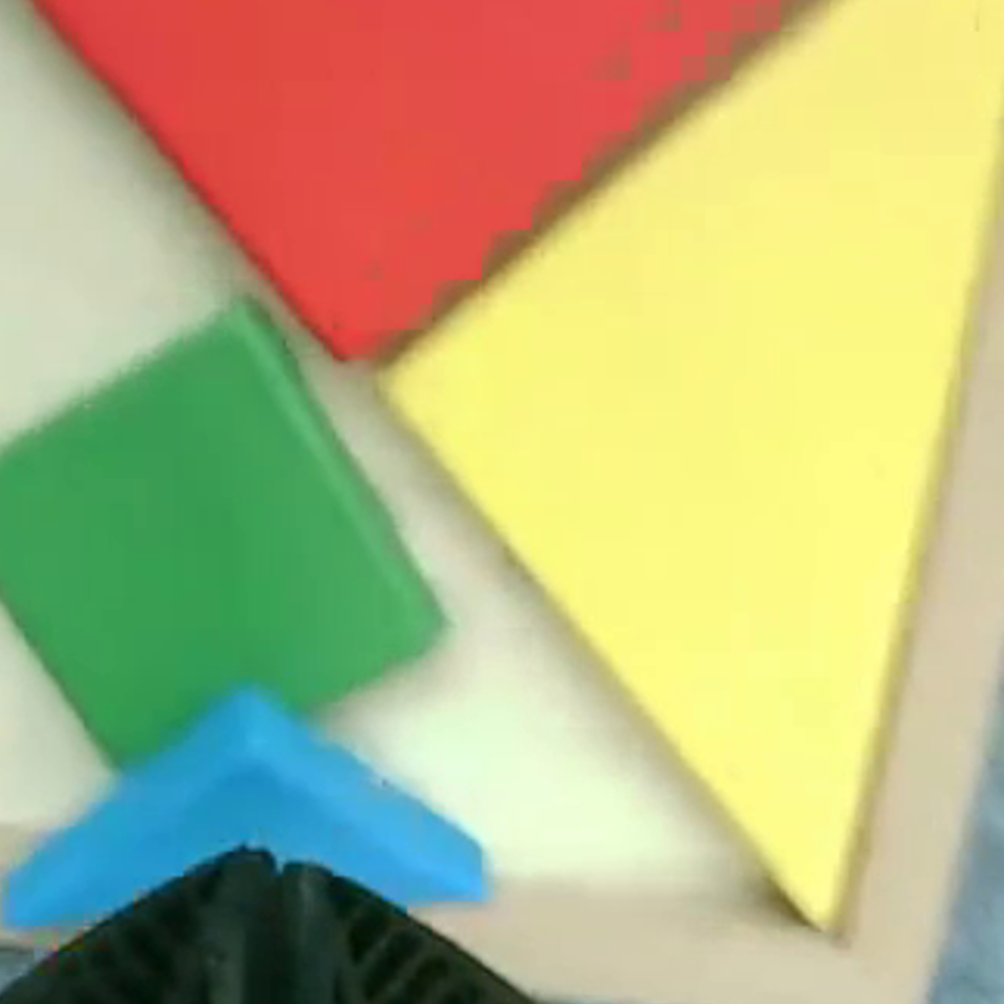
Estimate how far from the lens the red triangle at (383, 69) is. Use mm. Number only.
112

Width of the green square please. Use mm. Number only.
34

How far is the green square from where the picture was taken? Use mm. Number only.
126

